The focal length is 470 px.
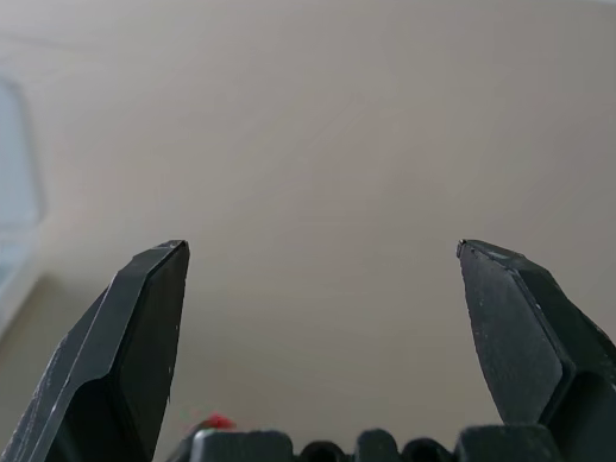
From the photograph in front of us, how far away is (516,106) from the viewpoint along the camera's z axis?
466mm

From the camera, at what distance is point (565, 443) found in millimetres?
83

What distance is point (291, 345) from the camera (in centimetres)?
22.2

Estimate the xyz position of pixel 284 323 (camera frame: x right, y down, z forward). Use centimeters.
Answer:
(-1.2, 4.6, 23.2)

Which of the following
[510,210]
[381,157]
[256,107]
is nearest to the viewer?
[510,210]

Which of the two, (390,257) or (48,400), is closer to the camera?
(48,400)

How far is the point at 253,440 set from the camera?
0.06 meters

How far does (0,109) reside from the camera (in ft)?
0.76

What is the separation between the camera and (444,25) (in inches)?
27.48

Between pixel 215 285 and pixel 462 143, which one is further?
pixel 462 143

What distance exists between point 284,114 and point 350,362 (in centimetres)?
27.7

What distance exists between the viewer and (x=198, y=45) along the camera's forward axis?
0.59m

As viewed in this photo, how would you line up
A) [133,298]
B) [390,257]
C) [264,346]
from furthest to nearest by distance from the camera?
[390,257]
[264,346]
[133,298]

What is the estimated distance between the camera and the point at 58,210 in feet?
0.98

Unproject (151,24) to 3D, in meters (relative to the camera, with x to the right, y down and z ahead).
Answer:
(-0.227, -0.300, 0.665)

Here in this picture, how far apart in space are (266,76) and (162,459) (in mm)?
419

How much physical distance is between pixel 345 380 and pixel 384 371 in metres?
0.02

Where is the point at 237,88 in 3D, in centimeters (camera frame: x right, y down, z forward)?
(-7.3, -14.7, 48.0)

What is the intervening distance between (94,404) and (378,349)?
6.43 inches

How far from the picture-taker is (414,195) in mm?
329

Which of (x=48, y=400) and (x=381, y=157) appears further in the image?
(x=381, y=157)

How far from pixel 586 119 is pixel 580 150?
2.81 inches

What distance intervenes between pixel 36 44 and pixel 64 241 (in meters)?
0.43
